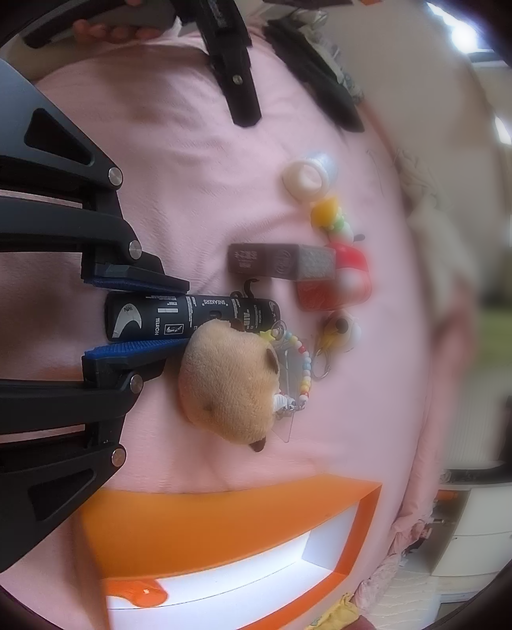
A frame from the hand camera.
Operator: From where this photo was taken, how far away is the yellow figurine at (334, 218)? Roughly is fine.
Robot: 21cm
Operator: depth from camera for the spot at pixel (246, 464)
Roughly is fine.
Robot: 14cm
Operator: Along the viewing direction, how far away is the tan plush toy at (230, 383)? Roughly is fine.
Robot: 9cm
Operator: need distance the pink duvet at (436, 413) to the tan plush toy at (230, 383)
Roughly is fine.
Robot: 104cm
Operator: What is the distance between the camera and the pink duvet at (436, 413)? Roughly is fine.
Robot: 67cm
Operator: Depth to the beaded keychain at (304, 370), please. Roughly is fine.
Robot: 13cm
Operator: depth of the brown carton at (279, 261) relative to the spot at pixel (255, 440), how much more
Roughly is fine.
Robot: 4cm
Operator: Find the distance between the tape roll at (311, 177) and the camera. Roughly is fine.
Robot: 18cm
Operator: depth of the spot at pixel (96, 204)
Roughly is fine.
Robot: 6cm
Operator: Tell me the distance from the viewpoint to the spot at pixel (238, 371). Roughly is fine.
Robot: 9cm
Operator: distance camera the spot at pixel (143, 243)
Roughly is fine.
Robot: 11cm
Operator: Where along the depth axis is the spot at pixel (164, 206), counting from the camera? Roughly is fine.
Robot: 12cm
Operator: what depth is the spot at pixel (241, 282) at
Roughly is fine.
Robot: 15cm
